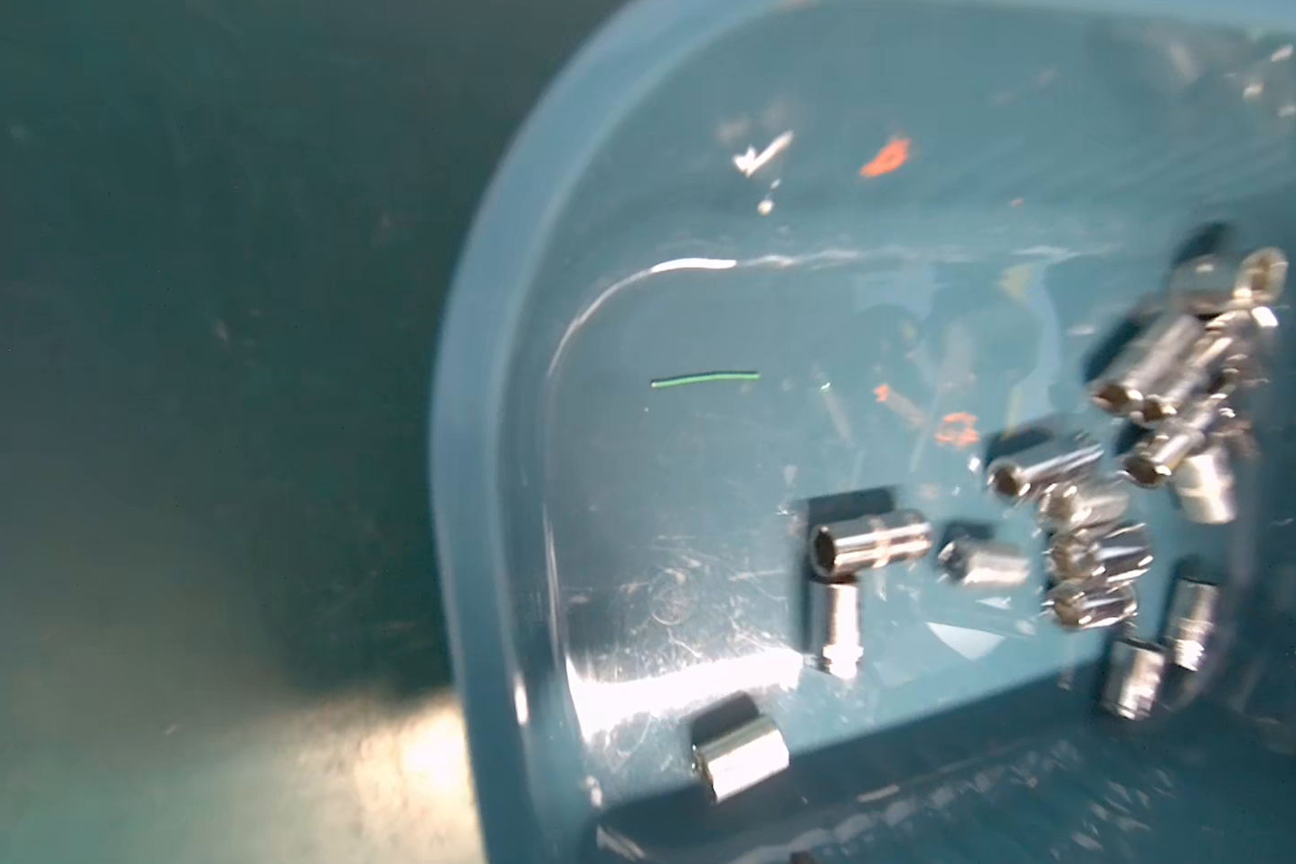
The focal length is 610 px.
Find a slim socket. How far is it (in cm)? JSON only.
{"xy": [1193, 593], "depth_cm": 19.2}
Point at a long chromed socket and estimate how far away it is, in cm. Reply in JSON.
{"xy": [855, 545], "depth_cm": 14.1}
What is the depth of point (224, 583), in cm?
10.9
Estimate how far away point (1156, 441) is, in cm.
17.0
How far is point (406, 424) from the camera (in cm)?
11.3
